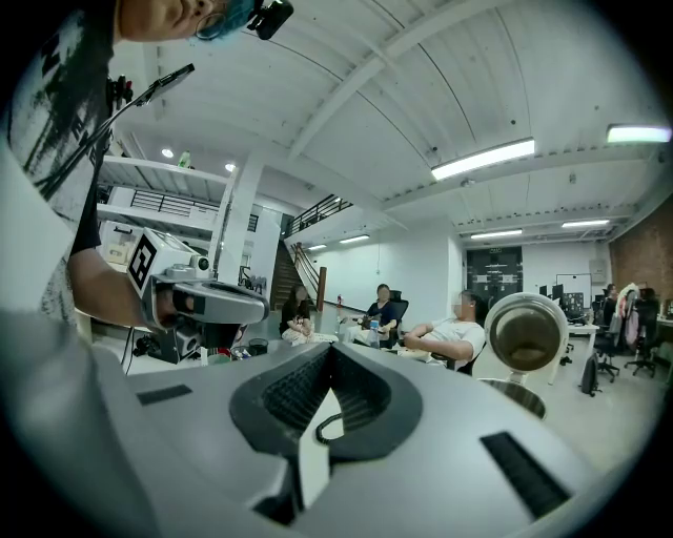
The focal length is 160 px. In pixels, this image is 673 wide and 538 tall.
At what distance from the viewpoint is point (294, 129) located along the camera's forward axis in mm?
1601

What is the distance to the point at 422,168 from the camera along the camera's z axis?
77.31 inches

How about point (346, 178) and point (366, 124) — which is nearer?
point (366, 124)

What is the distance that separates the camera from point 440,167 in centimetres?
140.8

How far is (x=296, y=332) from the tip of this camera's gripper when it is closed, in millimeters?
1956

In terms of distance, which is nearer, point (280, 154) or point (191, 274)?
point (191, 274)

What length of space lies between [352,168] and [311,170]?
0.640m

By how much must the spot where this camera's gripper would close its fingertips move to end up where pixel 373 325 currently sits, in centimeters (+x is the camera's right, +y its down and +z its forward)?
(15.3, 17.8, 45.2)

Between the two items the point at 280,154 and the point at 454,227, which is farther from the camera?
the point at 454,227

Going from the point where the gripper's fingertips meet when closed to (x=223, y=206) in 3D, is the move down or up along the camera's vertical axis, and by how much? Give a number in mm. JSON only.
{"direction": "up", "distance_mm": 520}

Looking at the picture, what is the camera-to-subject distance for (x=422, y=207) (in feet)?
9.966

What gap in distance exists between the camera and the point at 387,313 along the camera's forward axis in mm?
2041

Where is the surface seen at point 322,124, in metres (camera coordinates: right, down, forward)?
(-0.129, -1.450, 1.330)

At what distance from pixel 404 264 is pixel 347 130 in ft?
10.636

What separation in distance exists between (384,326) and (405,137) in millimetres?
2365

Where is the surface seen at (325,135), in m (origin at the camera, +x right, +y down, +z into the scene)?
(-0.116, -1.613, 1.660)

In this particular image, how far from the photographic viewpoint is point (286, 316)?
6.497 feet

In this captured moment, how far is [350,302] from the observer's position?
5.133 metres

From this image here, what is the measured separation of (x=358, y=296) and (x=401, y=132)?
4.337m

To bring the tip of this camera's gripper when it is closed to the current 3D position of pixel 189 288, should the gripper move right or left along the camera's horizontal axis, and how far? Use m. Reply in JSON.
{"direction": "left", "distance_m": 0.153}

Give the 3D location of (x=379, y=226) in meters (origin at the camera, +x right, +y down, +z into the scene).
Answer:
(1.277, -1.070, 4.394)

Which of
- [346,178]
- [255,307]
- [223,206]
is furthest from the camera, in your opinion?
[346,178]

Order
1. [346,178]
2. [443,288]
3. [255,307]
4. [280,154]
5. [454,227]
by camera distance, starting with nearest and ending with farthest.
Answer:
[255,307] < [280,154] < [346,178] < [443,288] < [454,227]

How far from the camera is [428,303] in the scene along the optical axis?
3.210 metres

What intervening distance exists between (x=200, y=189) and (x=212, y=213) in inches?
11.30

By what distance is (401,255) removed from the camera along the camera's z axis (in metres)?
3.957

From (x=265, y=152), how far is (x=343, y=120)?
1.075 metres
